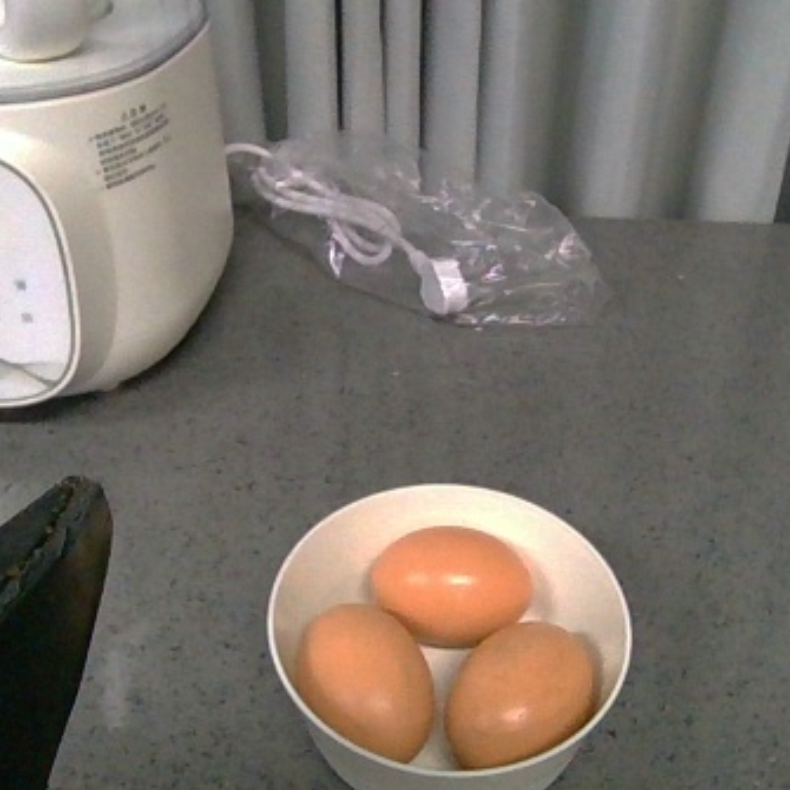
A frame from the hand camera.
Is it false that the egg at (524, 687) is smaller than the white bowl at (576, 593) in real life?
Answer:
no
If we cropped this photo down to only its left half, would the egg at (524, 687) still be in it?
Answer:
no
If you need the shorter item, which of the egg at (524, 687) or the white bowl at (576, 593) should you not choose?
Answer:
the white bowl
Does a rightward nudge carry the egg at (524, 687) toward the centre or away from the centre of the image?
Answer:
away from the centre
